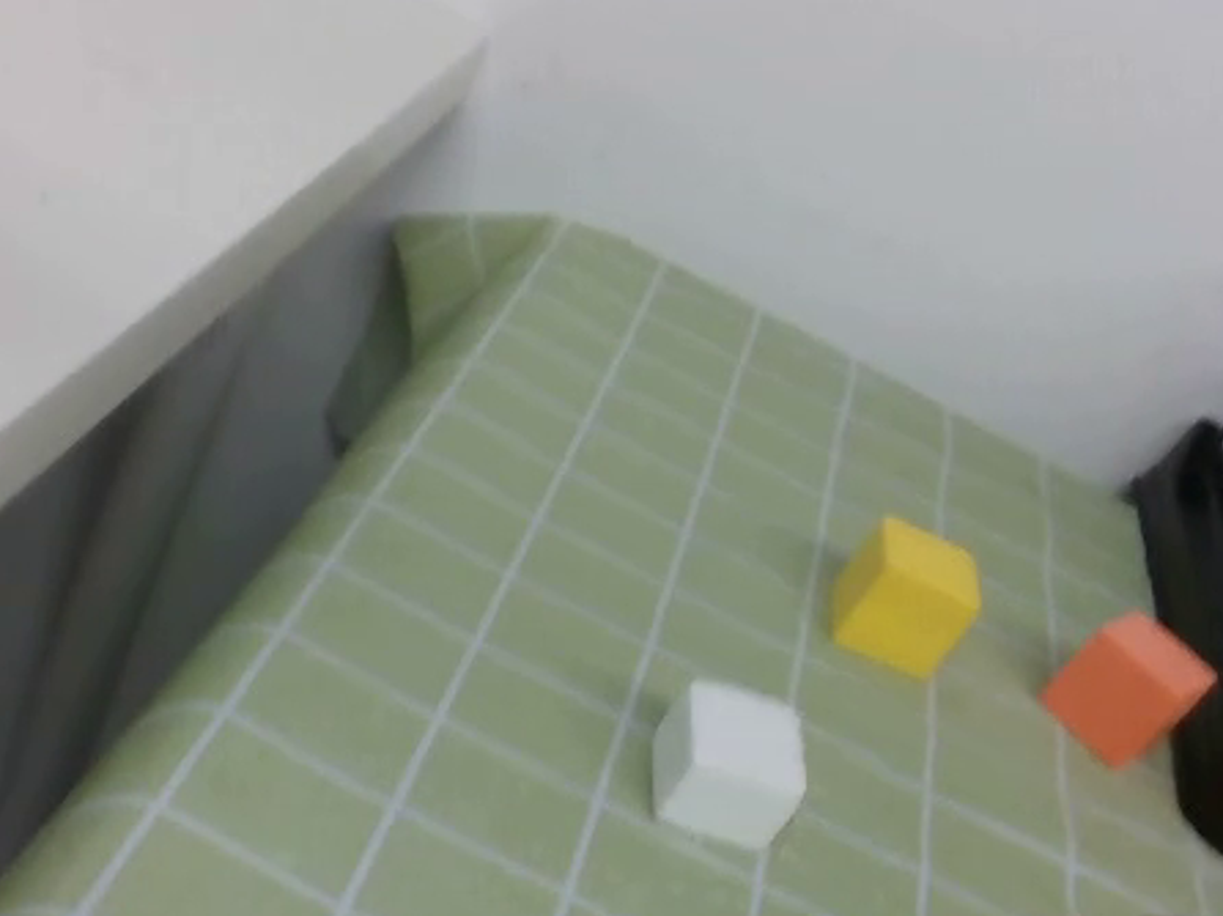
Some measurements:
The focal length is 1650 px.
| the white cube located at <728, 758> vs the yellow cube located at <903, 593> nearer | white cube |
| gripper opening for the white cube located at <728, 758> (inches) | 2 |
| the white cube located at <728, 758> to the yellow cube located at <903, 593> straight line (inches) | 6 |
